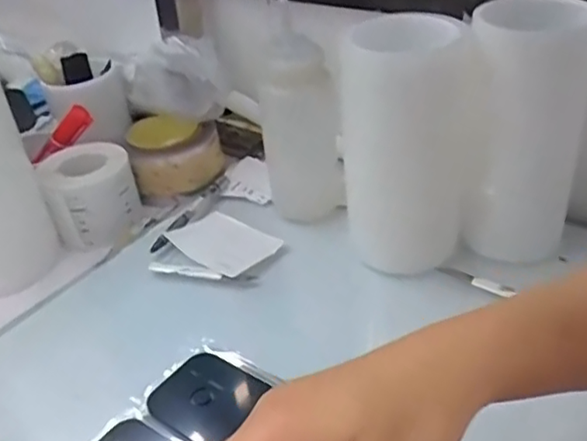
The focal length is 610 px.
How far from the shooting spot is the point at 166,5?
719 millimetres

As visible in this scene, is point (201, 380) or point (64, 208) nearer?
point (201, 380)

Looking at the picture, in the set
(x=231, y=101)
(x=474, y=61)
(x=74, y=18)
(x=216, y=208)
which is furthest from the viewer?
(x=74, y=18)

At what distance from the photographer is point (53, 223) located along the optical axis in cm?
61.6

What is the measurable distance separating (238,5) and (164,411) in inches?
19.04

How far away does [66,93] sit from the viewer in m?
0.707

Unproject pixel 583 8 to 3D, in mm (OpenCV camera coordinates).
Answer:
(213, -156, 450)

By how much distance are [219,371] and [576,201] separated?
0.336 meters

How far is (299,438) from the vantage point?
235 mm

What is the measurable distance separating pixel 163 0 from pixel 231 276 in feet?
1.189

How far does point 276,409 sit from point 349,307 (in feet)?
1.231

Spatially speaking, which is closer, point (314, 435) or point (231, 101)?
point (314, 435)

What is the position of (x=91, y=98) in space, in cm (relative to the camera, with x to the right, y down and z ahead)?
(-23.6, -14.3, 71.5)

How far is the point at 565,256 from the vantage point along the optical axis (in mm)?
519

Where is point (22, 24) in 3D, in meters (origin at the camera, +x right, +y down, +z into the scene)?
(-0.491, -0.355, 1.108)

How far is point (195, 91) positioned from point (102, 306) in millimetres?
234

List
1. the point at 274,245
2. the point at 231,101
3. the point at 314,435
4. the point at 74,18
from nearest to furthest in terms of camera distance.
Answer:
the point at 314,435 < the point at 274,245 < the point at 231,101 < the point at 74,18

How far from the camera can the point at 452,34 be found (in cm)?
46.4

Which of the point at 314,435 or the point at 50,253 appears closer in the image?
the point at 314,435

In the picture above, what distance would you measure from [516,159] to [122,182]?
0.378 metres

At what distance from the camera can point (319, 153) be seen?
0.598m

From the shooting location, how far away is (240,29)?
72.9 centimetres

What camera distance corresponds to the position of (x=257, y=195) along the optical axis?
66.0cm
